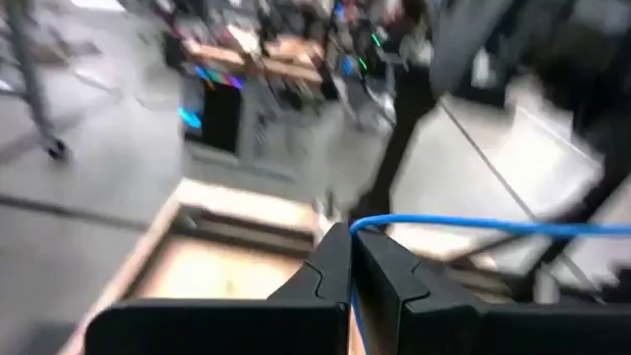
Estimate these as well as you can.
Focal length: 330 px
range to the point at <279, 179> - 220.7 cm
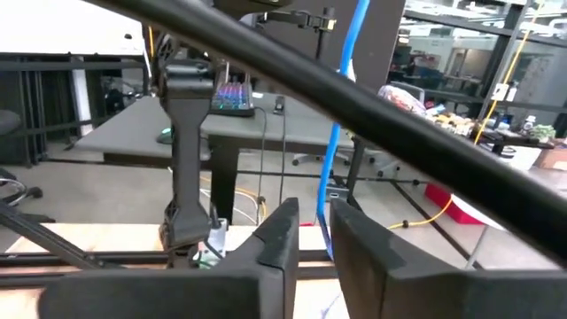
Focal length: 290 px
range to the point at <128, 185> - 221.4 cm
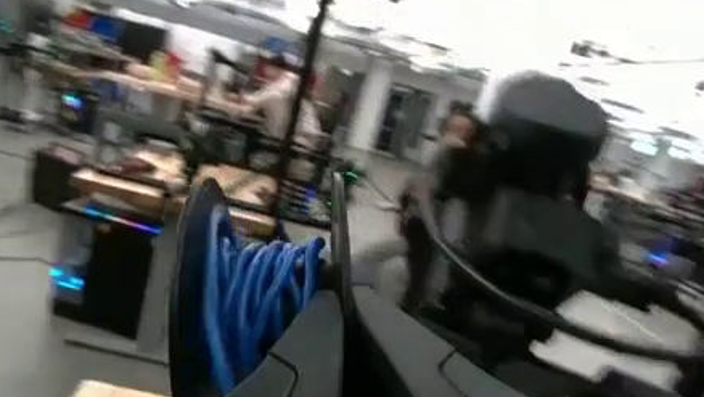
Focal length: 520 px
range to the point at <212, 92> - 346.2 cm
